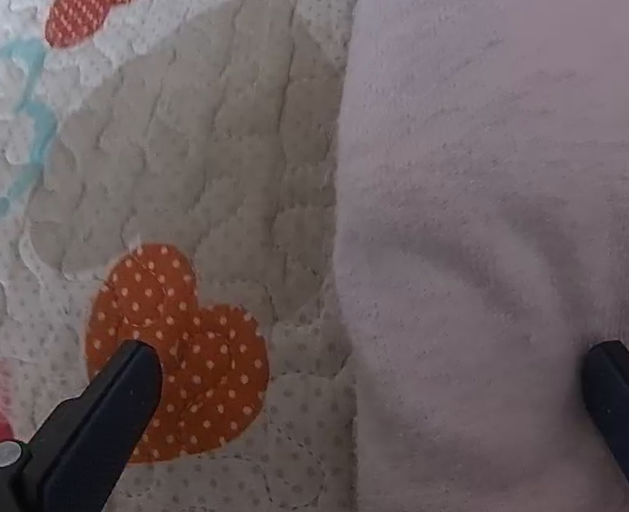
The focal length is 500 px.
lens-to-point (426, 221) distance: 9.1 cm.
depth at point (592, 306): 8.4 cm.
lens-to-folded pale-pink garment seen at (583, 158) distance: 8.6 cm.
the heart-patterned quilt seen at (121, 110) distance to camera: 16.3 cm.
farther target (point (118, 116), point (482, 32)): Point (118, 116).
depth of point (268, 213): 14.1 cm.
the heart-patterned quilt seen at (121, 110)–the folded pale-pink garment seen at (583, 158) distance: 14.8 cm.
